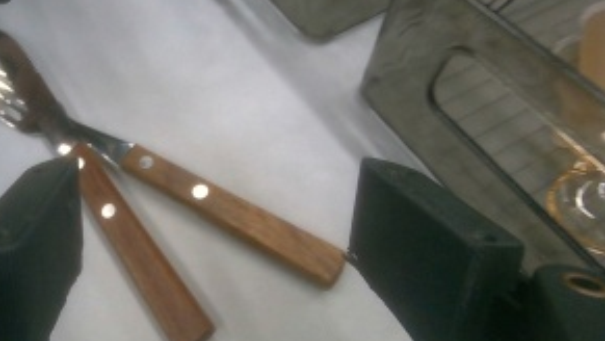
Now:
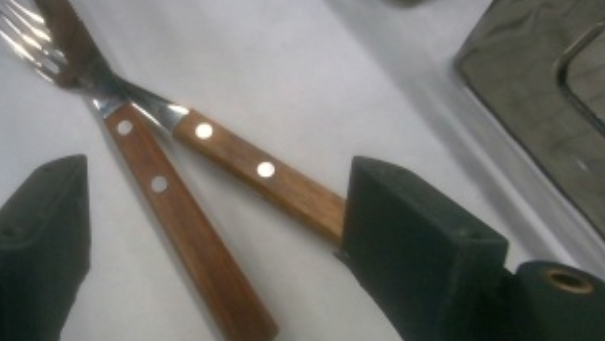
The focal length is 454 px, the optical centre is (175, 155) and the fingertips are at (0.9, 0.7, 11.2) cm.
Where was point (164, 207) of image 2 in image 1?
[113, 230]
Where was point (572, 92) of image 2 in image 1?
[445, 113]
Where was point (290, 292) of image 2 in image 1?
[225, 296]
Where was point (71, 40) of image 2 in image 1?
[32, 90]
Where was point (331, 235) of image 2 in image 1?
[258, 245]
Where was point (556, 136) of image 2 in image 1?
[439, 149]
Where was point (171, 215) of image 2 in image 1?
[120, 237]
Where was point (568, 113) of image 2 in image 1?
[443, 130]
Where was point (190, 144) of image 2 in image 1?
[135, 174]
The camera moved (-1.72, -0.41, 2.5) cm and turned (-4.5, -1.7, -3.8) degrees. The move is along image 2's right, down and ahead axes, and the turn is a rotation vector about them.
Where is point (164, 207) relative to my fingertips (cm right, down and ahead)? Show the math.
In image 1: (113, 230)
Lens distortion: small
Without the rotation = (113, 230) rotated by (4.5, 1.7, 3.8) degrees = (124, 190)
Disparity in x = 124 − 164 = -40 px
Pixels from centre = 124 − 175 = -51 px
Depth = (focal length × move right − pixels from centre × move ahead) ÷ disparity = (454 × (-1.72) − (-51) × 2.5) ÷ (-40) = (-780.88 − (-127.5)) ÷ (-40) = -653.38 ÷ (-40) = 16.3 cm
Right of the camera = (x − centre x) × depth ÷ focal length = (164 − 175) × 16.3 ÷ 454 = -0.4 cm
Down from the camera = (y − centre y) × depth ÷ focal length = (207 − 155) × 16.3 ÷ 454 = 1.9 cm
Offset = (right, down, depth) − fingertips = (-0.4, 1.9, 16.3) − (0.9, 0.7, 11.2) = (-1.3, 1.2, 5.1) cm
Would the fingertips close on that exact spot? no
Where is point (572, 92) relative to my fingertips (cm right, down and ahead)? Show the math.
In image 1: (445, 113)
Lens distortion: small
Without the rotation = (445, 113) rotated by (4.5, 1.7, 3.8) degrees = (470, 95)
Disparity in x = 470 − 572 = -102 px
Pixels from centre = 470 − 175 = 295 px
Depth = (focal length × move right − pixels from centre × move ahead) ÷ disparity = (454 × (-1.72) − 295 × 2.5) ÷ (-102) = (-780.88 − 737.5) ÷ (-102) = -1518.38 ÷ (-102) = 14.9 cm
Right of the camera ≈ 13.2 cm
Down from the camera ≈ -2.1 cm
Offset = (right, down, depth) − fingertips = (13.2, -2.1, 14.9) − (0.9, 0.7, 11.2) = (12.3, -2.8, 3.7) cm
Would the fingertips close on that exact spot? no
